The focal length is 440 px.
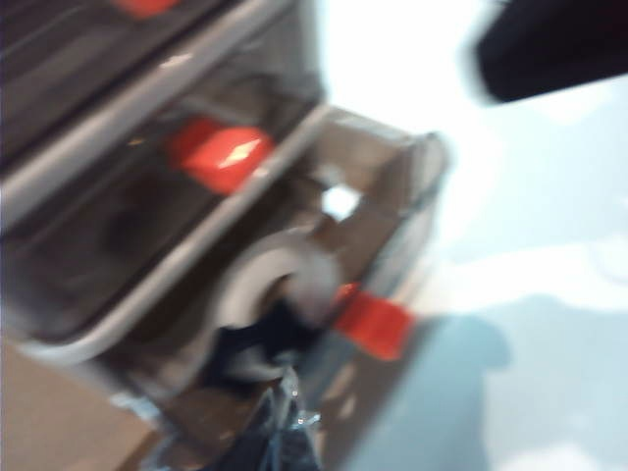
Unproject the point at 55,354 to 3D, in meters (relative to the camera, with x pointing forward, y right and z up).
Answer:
(0.121, -0.072, -0.032)

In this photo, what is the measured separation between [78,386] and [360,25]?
0.427 m

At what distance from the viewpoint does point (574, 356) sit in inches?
9.54

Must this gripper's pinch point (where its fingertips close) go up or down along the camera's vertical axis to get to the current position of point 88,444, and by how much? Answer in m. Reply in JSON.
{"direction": "down", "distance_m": 0.038}

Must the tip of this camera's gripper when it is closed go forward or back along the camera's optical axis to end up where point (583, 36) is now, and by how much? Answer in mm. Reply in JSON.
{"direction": "back", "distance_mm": 19}

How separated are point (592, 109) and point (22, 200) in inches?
15.15

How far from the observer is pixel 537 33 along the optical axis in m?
0.077

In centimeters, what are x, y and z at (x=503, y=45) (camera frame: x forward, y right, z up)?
(7.8, 3.2, 3.3)

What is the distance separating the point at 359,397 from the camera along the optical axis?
24.6 cm

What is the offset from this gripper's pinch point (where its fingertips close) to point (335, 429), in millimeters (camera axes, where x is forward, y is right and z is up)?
(144, 16, -65)

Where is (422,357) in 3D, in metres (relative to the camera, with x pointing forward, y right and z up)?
(0.254, 0.057, -0.069)

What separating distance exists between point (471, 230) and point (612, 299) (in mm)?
89

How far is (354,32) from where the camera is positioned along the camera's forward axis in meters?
0.461

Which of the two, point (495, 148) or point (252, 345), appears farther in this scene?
point (495, 148)

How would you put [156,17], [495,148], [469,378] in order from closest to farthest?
[156,17] → [469,378] → [495,148]

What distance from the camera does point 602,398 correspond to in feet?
0.749

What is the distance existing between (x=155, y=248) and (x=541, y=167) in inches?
11.18

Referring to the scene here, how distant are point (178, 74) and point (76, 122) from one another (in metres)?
0.026

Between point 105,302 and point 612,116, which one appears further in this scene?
point 612,116

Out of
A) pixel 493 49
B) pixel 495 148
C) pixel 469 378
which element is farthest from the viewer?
pixel 495 148

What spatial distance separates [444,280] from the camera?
0.921ft

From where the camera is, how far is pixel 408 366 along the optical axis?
25.2 cm

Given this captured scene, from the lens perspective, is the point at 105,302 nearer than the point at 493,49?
No

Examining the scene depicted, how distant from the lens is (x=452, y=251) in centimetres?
29.2

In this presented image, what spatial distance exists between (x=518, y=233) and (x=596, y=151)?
0.095 metres

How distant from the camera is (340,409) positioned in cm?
24.4

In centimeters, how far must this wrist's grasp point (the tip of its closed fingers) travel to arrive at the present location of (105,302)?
6.4
